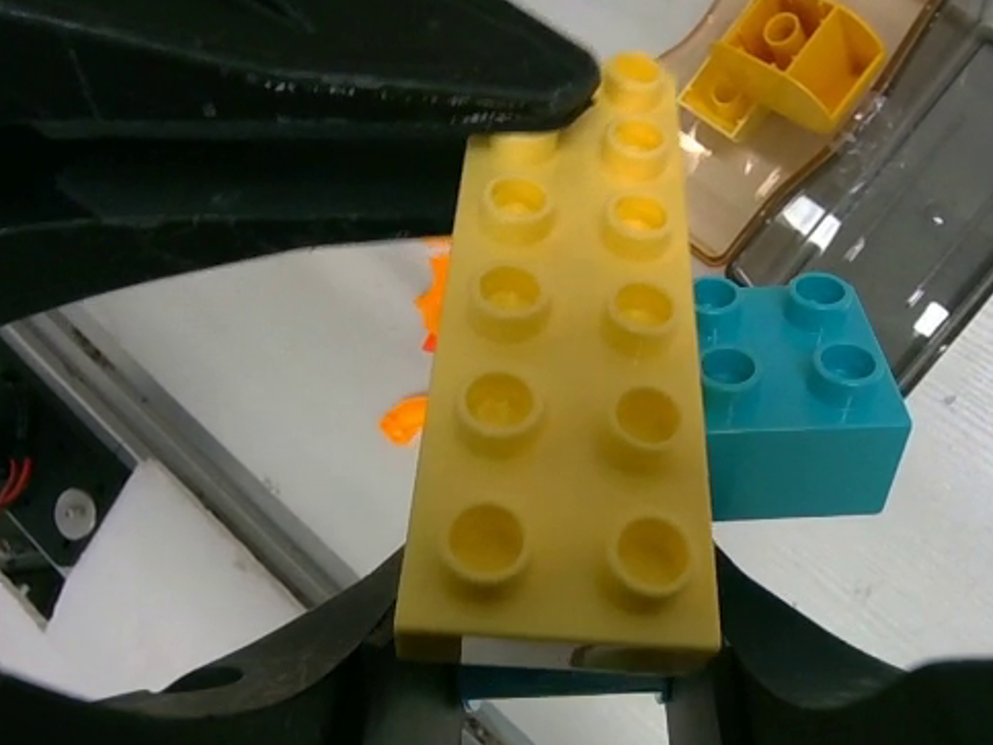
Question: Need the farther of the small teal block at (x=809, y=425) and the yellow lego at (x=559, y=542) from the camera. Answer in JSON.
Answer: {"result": "small teal block"}

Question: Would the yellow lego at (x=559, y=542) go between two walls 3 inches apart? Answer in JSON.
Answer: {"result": true}

